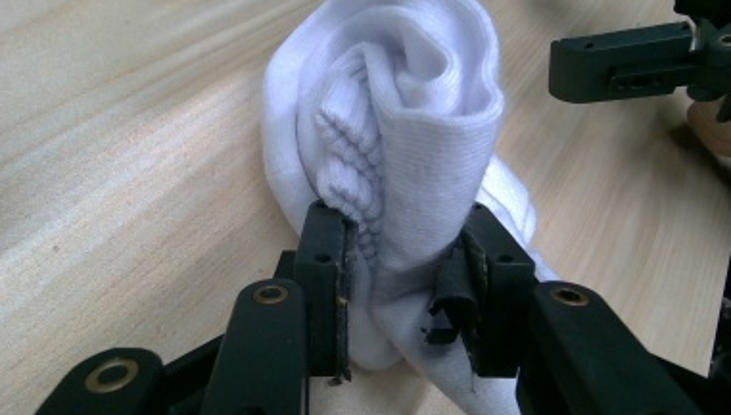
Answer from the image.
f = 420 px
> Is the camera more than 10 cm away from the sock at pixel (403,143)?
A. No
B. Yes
A. No
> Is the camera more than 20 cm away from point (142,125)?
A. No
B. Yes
A. No
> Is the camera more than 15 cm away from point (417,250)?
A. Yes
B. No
B. No
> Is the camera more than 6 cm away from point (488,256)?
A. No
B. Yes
B. Yes
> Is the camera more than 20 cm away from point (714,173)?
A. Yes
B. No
A. Yes
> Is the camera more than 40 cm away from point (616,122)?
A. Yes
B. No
B. No
